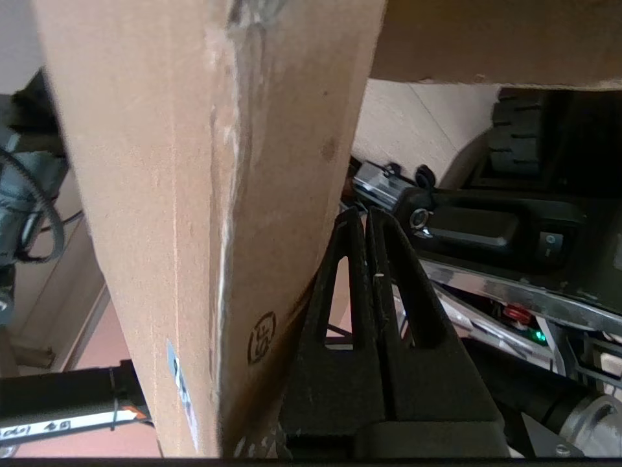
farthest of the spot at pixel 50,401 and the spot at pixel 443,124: the spot at pixel 443,124
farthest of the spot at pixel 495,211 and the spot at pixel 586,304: the spot at pixel 495,211
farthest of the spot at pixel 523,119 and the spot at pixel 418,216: the spot at pixel 418,216
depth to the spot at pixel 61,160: 330 millimetres
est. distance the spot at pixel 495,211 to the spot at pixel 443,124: 310 millimetres
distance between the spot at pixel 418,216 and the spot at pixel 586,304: 179 millimetres
